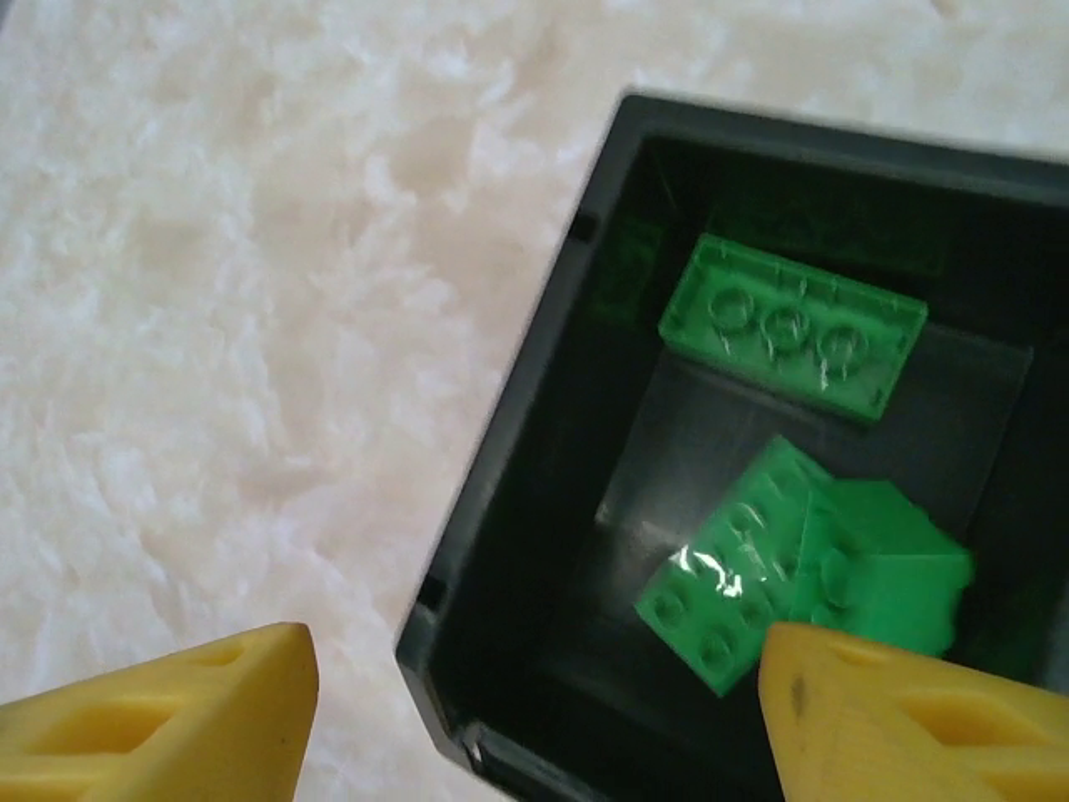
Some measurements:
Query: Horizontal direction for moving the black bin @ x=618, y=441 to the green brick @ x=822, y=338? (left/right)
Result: right
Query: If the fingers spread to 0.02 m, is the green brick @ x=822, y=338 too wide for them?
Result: Yes
